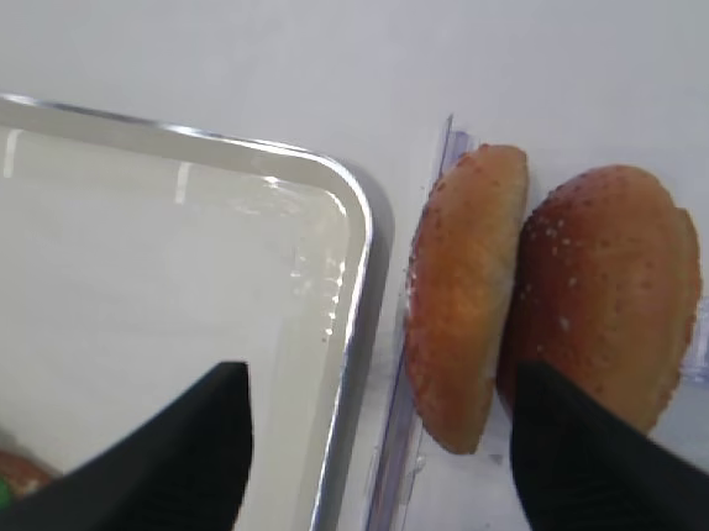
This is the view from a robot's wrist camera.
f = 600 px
The seeded buns located at (608,290) lies roughly 0.064m from the fingertips.
